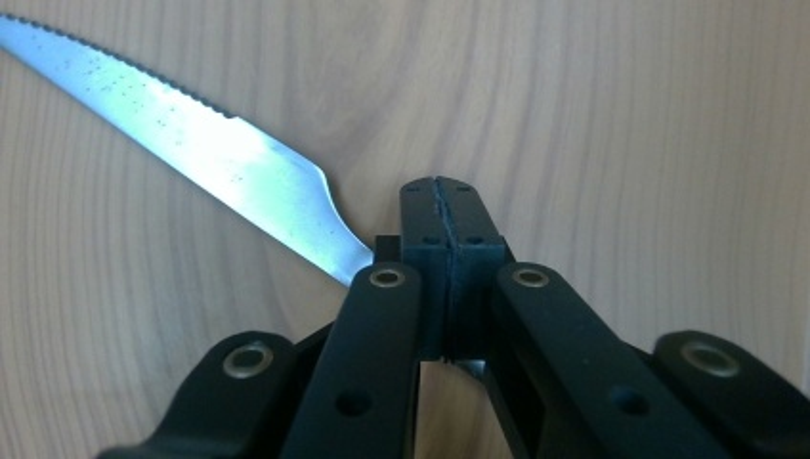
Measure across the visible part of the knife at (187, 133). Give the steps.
Physical size ≈ 1.9 cm
Opposite edges: (168, 164), (208, 103)
Size in the image = √((208 - 168)² + (164 - 103)²) = 73 px
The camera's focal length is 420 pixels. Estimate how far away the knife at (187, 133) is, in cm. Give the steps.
Distance = focal length · physical size / size in the image = 420 · 1.9 / 73 = 10.9 cm
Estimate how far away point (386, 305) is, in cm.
6.8
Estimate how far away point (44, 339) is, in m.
0.107
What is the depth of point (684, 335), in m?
0.063
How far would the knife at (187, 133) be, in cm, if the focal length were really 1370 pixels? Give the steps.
Distance = focal length · physical size / size in the image = 1370 · 1.9 / 73 = 35.7 cm
